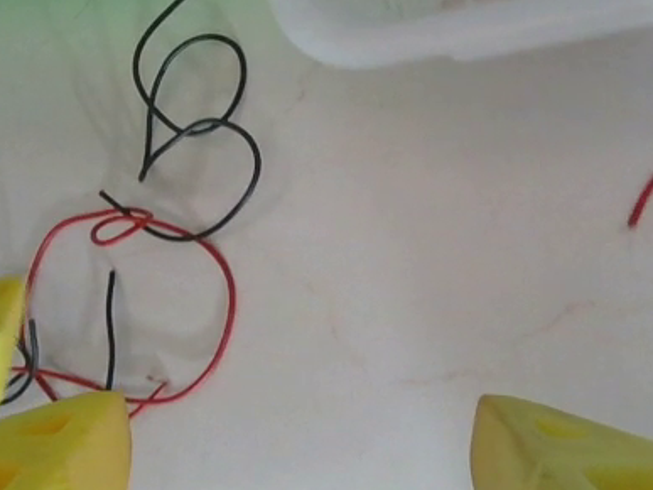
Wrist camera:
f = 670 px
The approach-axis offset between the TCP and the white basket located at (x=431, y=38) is 14.6 centimetres.
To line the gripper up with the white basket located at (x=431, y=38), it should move 4.2 centimetres right and 1.9 centimetres up.
